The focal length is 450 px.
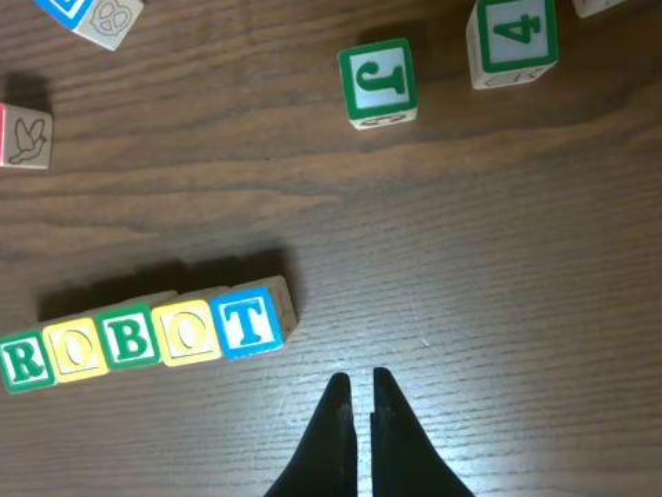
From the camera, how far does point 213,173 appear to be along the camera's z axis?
0.236 m

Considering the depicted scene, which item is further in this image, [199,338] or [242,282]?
[242,282]

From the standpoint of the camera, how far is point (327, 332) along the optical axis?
0.237m

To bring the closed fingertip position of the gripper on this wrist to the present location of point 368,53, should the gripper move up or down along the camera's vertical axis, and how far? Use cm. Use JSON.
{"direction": "up", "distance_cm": 11.7}

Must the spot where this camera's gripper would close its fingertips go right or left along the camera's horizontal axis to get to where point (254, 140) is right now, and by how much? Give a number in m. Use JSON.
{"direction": "left", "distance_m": 0.042}

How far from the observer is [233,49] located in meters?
0.226

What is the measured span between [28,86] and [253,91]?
12.7 centimetres

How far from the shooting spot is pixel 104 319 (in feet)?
0.728

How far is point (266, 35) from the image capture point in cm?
22.3

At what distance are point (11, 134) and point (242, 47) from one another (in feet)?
0.394

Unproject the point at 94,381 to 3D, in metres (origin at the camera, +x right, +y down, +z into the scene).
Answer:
(-0.136, 0.077, 0.263)

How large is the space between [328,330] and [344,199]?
69mm

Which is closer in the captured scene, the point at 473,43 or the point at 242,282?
the point at 473,43

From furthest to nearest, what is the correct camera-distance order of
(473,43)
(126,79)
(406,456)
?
1. (126,79)
2. (473,43)
3. (406,456)

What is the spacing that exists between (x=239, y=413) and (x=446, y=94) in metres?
0.200

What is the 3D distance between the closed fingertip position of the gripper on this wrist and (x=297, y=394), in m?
0.157

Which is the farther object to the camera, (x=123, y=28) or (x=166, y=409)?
(x=166, y=409)

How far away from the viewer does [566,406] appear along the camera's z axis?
221 millimetres

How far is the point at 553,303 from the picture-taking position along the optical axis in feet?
0.709

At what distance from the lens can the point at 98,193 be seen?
24.8 centimetres

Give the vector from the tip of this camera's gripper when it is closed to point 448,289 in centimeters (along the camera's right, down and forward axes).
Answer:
(5.6, -1.4, 12.9)

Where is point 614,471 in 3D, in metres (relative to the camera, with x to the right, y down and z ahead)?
(0.145, 0.114, 0.221)

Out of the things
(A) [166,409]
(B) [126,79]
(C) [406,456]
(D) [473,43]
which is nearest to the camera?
(C) [406,456]

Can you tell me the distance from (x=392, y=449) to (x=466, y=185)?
0.573ft

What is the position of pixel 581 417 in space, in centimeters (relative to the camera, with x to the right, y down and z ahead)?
(12.7, 8.6, 22.1)

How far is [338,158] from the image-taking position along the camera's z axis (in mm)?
225

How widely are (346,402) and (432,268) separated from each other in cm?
15.3
